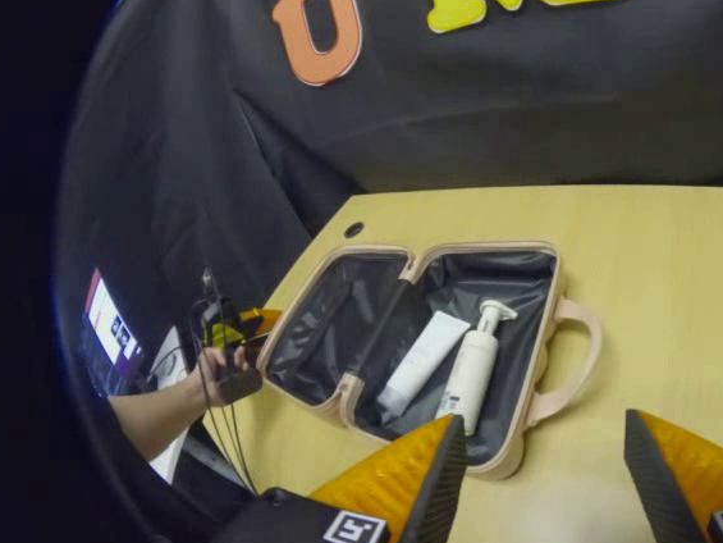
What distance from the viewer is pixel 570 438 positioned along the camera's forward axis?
15.18 inches

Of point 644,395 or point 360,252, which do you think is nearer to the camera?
point 644,395

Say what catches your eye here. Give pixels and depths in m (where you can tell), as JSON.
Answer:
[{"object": "white pump bottle", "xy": [472, 374]}, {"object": "lit screen", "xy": [109, 322]}, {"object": "white tube", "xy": [422, 361], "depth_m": 0.519}, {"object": "pink suitcase", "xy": [323, 328], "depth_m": 0.644}, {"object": "wooden table", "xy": [721, 347], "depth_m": 0.351}]

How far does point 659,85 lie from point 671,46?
0.08 meters

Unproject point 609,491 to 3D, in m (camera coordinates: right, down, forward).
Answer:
(0.228, 0.261, 0.319)

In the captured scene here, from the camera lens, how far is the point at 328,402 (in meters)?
0.51

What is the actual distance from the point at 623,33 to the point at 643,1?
73mm

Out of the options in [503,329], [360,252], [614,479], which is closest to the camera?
[614,479]

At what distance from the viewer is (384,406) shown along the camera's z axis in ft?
1.69

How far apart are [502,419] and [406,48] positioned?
71.8cm

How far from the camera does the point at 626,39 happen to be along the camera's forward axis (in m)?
0.47

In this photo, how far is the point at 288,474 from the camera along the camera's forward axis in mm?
545

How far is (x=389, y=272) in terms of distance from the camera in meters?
0.67

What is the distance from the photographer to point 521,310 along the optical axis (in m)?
0.51

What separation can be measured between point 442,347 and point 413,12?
0.64 metres

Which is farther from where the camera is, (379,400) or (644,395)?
(379,400)

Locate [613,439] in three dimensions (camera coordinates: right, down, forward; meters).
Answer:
(0.252, 0.209, 0.356)

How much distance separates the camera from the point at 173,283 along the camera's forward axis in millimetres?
1095
